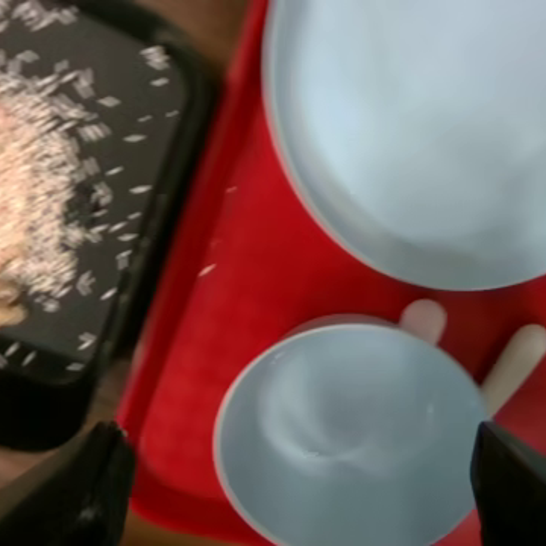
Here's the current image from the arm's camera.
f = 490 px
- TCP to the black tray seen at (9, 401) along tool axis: 11.0 cm.
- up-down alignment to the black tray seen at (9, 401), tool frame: 8.3 cm down.
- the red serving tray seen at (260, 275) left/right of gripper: Left.
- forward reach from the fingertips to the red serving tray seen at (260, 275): 14.1 cm.
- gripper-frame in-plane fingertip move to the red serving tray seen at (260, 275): 2.0 cm left and 3.2 cm down.
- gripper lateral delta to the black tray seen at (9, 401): 13.8 cm left.
